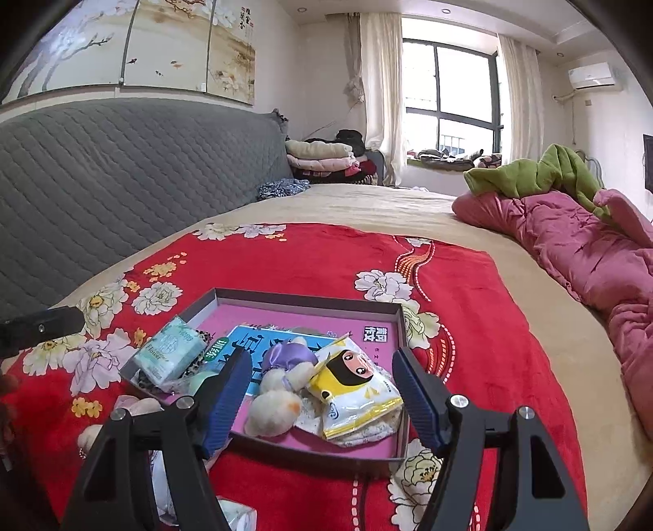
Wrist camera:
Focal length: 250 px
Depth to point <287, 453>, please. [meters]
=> 0.16 m.
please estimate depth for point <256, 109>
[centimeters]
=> 156 cm.
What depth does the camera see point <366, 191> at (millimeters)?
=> 1445 mm.
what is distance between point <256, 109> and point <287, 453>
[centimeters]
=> 212 cm.
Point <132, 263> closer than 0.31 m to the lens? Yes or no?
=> No.
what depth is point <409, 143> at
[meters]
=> 2.79 m.
